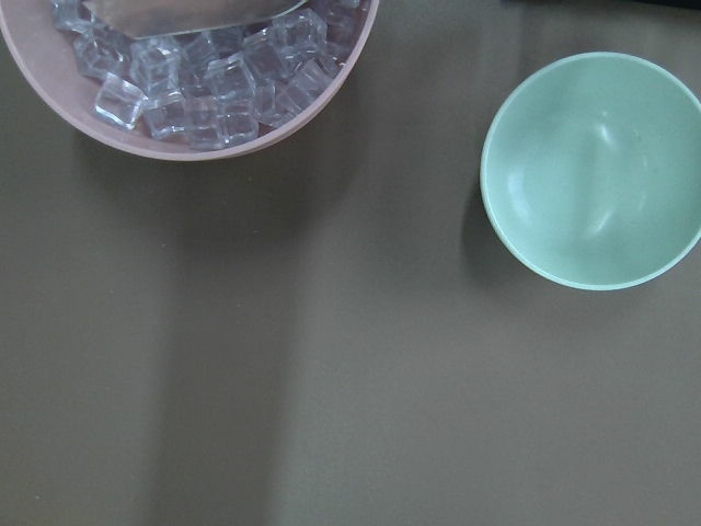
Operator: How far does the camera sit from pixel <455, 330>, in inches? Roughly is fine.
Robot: 14
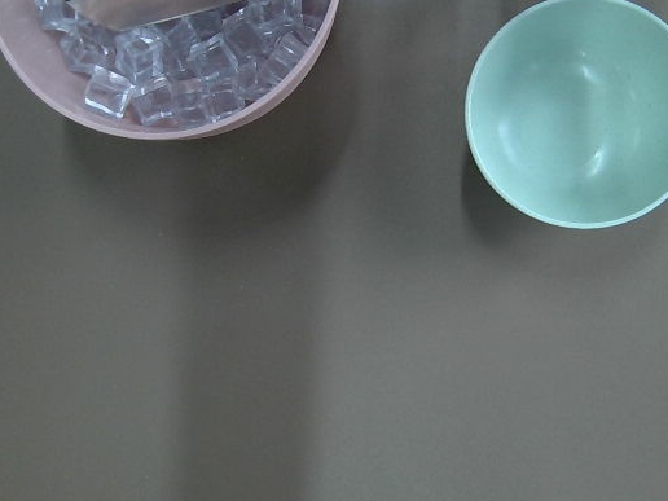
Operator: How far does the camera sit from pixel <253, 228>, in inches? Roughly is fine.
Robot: 16
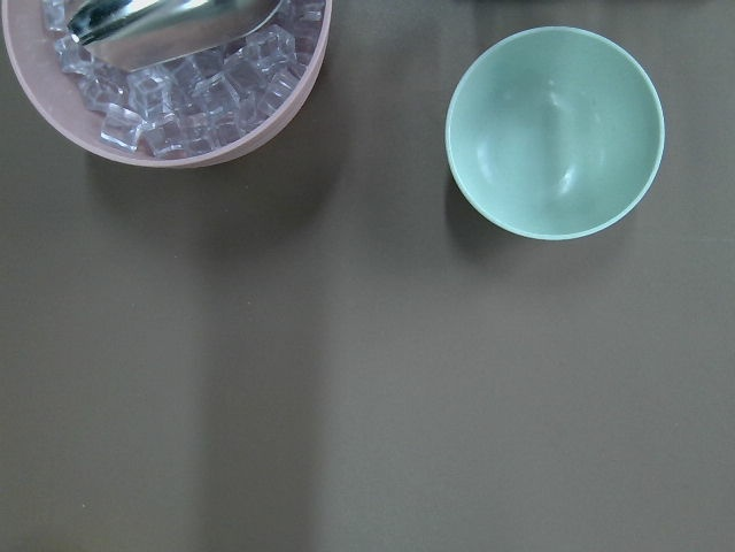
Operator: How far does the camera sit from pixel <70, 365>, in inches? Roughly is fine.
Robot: 16
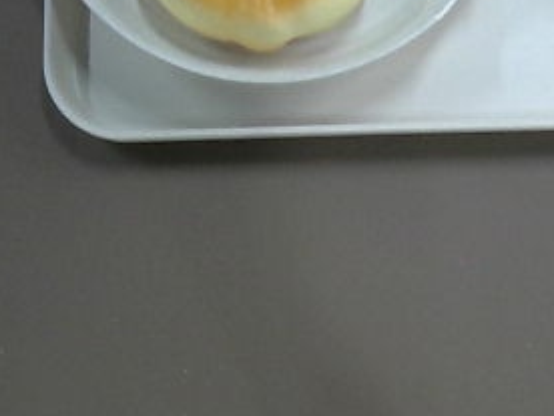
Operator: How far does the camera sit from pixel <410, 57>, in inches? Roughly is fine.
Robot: 16
